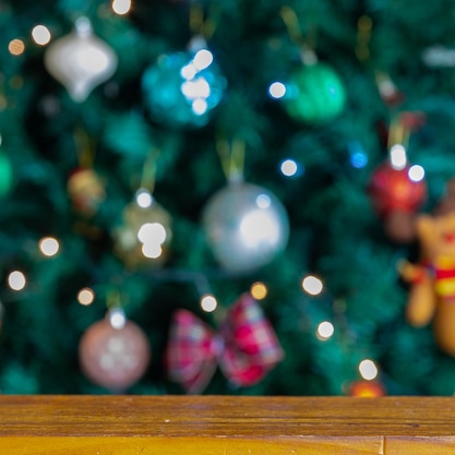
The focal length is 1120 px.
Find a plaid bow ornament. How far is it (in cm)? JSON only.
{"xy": [222, 347], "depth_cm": 104.3}
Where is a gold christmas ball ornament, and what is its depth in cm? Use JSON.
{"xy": [114, 352], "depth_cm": 101.8}
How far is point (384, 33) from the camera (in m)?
1.073
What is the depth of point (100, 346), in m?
1.019
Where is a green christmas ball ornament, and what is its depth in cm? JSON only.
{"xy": [315, 94], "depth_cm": 102.4}
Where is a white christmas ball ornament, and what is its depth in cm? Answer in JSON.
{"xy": [244, 227], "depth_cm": 100.3}
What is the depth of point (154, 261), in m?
1.035
